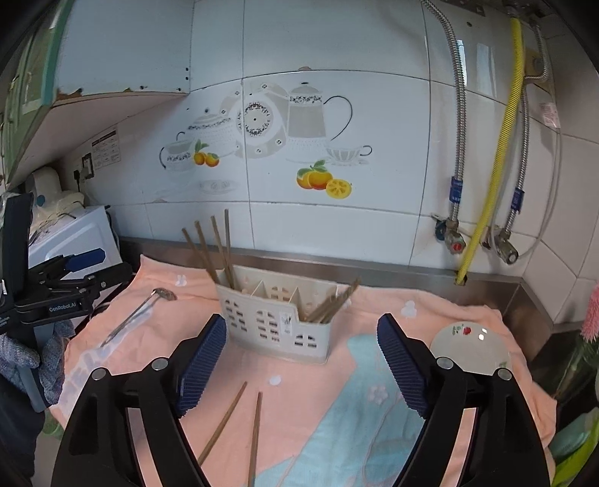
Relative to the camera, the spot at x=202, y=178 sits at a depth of 456 mm.
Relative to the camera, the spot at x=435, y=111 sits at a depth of 298 mm.
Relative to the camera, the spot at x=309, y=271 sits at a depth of 468 mm.
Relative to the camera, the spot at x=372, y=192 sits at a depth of 392 mm.
